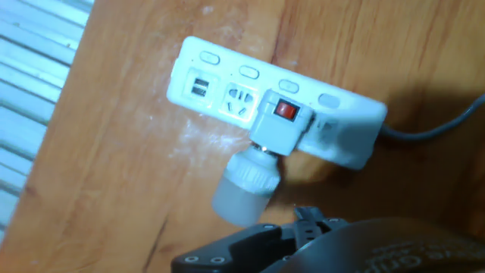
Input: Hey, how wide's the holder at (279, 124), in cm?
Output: Something like 4.1 cm.
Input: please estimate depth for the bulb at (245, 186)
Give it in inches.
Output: I'd estimate 11.2 in.
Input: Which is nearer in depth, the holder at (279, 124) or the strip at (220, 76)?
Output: That's the holder.
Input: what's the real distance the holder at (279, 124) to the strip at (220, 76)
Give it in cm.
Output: Straight line: 9.7 cm.
